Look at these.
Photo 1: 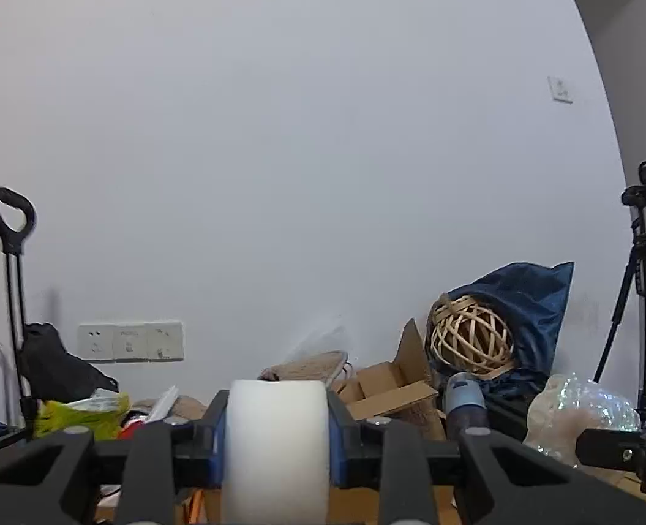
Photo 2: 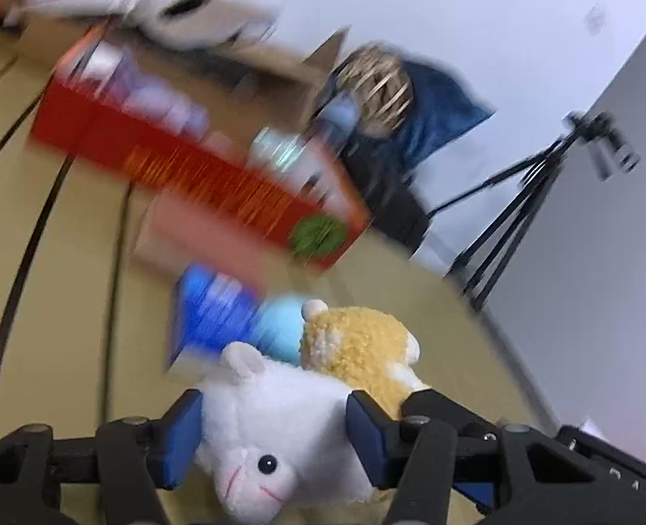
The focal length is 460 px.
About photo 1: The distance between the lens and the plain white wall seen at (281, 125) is 43.2 inches.
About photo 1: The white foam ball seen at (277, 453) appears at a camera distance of 4.3 inches.
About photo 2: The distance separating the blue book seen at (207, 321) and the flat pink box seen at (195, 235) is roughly 3.1 inches.
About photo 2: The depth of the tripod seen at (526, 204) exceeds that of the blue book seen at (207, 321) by 35.1 inches.
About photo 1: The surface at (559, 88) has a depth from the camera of 50.0 inches.
